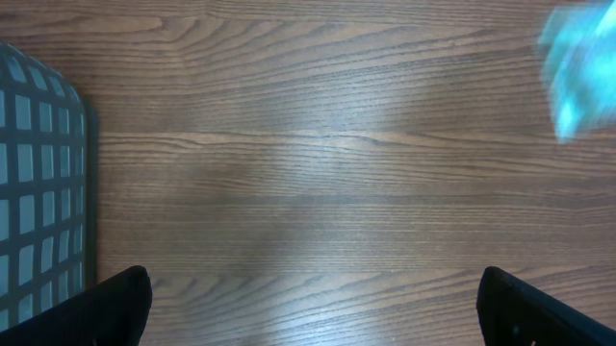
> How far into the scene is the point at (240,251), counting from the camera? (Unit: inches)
Its depth is about 13.9 in.
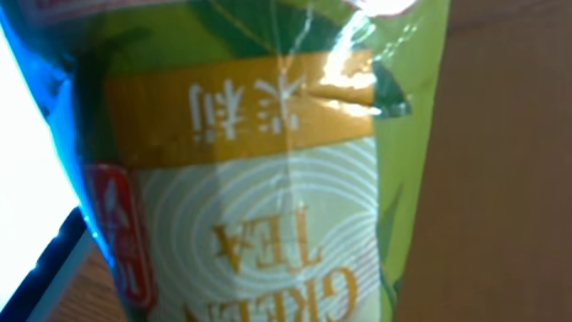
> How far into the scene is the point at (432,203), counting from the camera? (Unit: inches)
Its depth is about 10.5 in.
